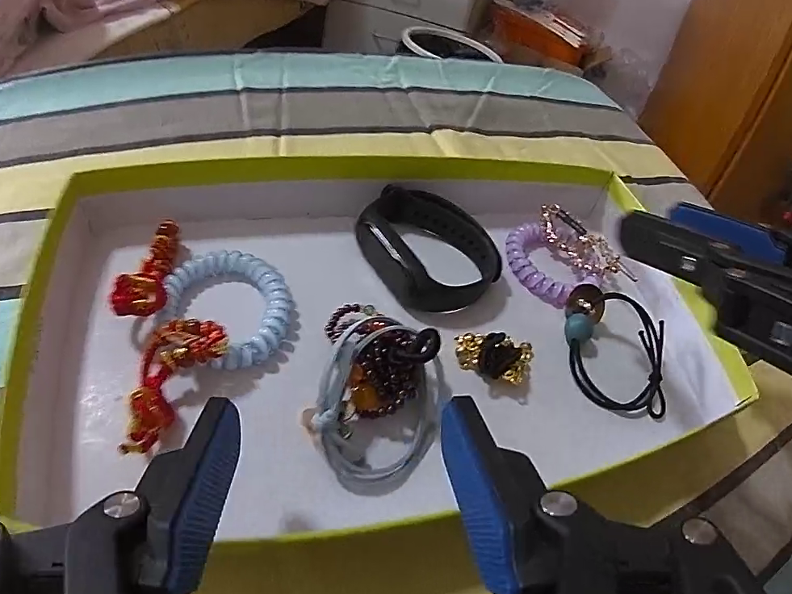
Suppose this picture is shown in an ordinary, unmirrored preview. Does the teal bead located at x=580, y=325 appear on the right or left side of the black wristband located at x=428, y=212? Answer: right
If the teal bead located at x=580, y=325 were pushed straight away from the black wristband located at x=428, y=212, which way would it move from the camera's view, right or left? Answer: right
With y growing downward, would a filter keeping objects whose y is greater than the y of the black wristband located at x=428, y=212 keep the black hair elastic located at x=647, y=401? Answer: yes
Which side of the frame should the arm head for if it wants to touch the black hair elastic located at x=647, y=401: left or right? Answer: right
